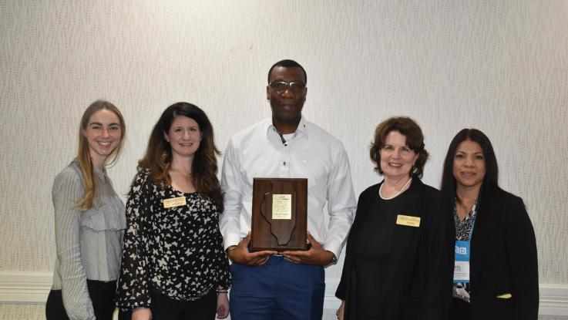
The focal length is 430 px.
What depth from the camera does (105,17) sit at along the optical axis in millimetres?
3053

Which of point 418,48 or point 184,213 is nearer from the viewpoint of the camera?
point 184,213

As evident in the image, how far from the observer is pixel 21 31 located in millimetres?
3074

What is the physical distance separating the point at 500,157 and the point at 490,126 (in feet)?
0.75

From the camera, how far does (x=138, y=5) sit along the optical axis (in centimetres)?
304

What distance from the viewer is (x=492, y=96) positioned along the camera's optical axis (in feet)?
9.93

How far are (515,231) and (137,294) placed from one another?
1.88m

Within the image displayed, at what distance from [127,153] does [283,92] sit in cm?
133

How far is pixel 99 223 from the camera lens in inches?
84.7

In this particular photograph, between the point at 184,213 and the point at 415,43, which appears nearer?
the point at 184,213

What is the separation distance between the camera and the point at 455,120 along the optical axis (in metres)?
3.04

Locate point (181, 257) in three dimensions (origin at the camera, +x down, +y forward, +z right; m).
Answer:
(0.49, 2.17, -0.51)

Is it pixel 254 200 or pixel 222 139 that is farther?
pixel 222 139

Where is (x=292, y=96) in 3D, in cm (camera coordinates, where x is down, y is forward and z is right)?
(-36, 244, 5)

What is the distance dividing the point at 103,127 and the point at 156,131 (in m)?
0.26

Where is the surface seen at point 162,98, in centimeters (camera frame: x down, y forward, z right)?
(-43, 306, -86)

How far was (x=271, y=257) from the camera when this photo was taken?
2.36 metres

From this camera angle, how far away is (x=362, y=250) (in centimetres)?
221

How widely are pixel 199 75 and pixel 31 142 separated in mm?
1290

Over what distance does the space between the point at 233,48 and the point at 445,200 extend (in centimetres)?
175

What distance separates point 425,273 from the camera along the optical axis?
2084 mm
